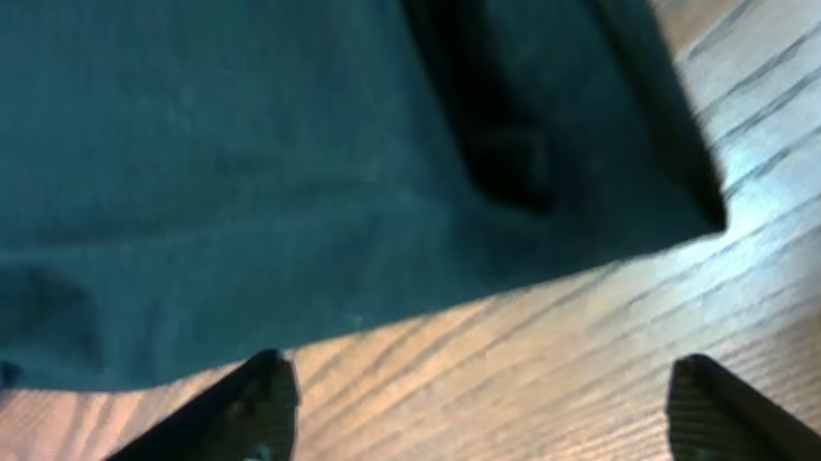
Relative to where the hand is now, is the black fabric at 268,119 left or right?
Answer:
left
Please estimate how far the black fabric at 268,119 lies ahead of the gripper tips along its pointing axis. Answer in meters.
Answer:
0.071 meters
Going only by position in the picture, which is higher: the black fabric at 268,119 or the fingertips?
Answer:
the black fabric at 268,119
